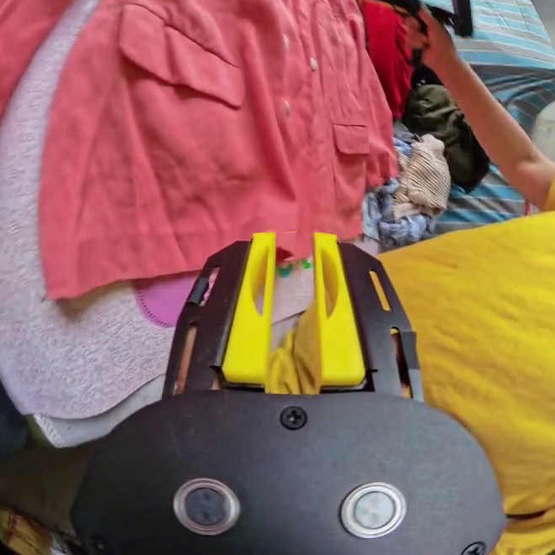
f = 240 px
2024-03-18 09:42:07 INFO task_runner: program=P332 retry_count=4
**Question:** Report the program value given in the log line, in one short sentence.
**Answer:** The program value is P332.

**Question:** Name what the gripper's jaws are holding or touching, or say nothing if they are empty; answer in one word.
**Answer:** Fabric

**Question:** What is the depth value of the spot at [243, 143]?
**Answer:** Approximately 24.3 centimeters.

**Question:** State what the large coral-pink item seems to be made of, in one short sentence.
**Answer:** It seems to be made of woven fabric.

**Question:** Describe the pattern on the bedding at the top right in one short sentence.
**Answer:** It has stripes, mostly in shades of blue.

